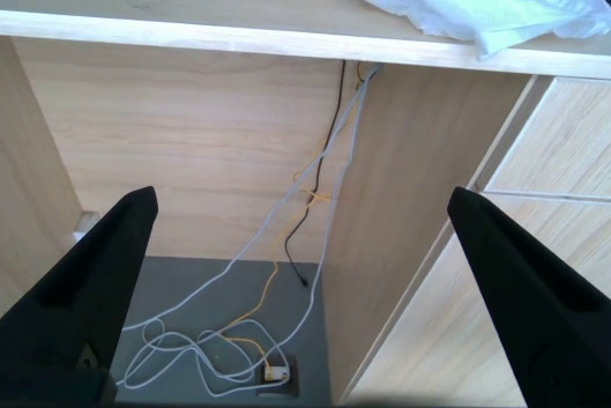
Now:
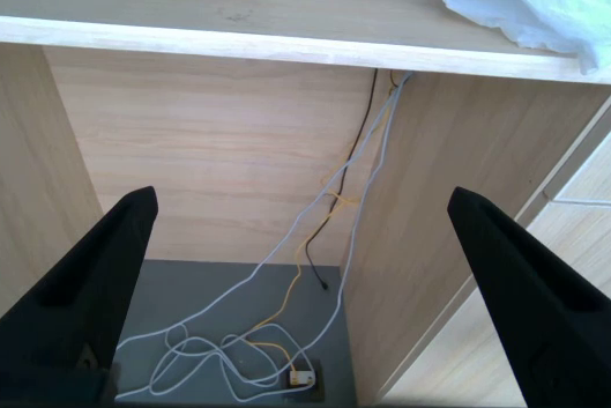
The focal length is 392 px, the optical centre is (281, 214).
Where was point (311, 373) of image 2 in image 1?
[285, 369]
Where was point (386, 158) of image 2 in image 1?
[357, 154]
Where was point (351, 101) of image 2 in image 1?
[321, 96]
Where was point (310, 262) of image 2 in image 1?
[289, 259]
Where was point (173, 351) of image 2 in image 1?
[149, 346]
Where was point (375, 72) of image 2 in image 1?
[343, 67]
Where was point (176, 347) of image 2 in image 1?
[152, 342]
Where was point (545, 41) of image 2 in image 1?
[445, 28]
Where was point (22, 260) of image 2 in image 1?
out of view
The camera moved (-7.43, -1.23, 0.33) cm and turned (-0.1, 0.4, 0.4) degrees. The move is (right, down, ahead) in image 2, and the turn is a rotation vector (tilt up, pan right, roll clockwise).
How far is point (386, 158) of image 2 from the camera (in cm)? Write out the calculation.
Same point in image 1: (357, 154)
Lens distortion: small
Without the rotation = (357, 154) rotated by (0.1, -0.4, -0.4) degrees = (354, 153)
Disparity in x = 354 - 386 = -32 px
Pixels from centre = 354 - 281 = 73 px
Depth = (focal length × move right - pixels from centre × move ahead) / disparity = (392 × (-7.43) - 73 × 0.33) / (-32) = (-2912.56 - 24.09) / (-32) = -2936.65 / (-32) = 91.8 cm
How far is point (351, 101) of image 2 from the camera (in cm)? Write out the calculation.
Same point in image 1: (321, 96)
Lens distortion: small
Without the rotation = (321, 96) rotated by (0.1, -0.4, -0.4) degrees = (317, 95)
Disparity in x = 317 - 351 = -34 px
Pixels from centre = 317 - 281 = 36 px
Depth = (focal length × move right - pixels from centre × move ahead) / disparity = (392 × (-7.43) - 36 × 0.33) / (-34) = (-2912.56 - 11.88) / (-34) = -2924.44 / (-34) = 86.0 cm
